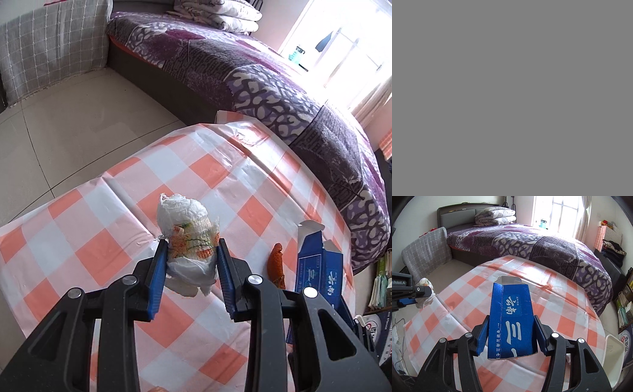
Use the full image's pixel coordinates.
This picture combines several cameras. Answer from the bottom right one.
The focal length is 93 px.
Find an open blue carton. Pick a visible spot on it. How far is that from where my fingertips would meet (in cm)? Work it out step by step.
Where the fingertips would meet: at (513, 320), depth ≈ 12.9 cm
Open blue carton: at (512, 318), depth ≈ 10.6 cm
Forward = object depth - fingertip depth = 10.6 - 12.9 = -2.3 cm
Right of the fingertips ≈ -0.1 cm
Down from the fingertips ≈ -0.9 cm
Straight-line distance = √(forward² + right² + down²) = √((-2.3)² + (-0.1)² + (-0.9)²) = 2.5 cm
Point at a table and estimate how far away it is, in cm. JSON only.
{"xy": [565, 301], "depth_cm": 27.5}
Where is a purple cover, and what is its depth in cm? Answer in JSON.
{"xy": [542, 244], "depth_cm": 44.6}
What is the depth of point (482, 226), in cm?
117.4
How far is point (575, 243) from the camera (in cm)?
72.6
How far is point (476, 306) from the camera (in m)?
0.252
